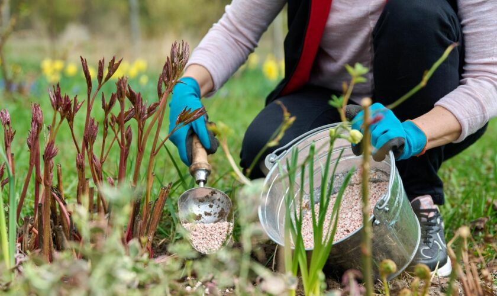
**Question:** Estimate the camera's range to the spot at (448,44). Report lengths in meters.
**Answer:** 1.669 meters

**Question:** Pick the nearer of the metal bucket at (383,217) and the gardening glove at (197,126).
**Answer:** The metal bucket

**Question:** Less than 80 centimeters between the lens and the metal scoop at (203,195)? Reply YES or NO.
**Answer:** NO

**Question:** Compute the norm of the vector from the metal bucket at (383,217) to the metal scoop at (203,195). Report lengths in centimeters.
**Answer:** 38.6 centimeters

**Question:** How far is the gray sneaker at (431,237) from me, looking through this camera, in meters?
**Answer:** 1.679 meters

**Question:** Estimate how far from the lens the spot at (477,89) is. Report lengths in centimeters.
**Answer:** 160.1 centimeters

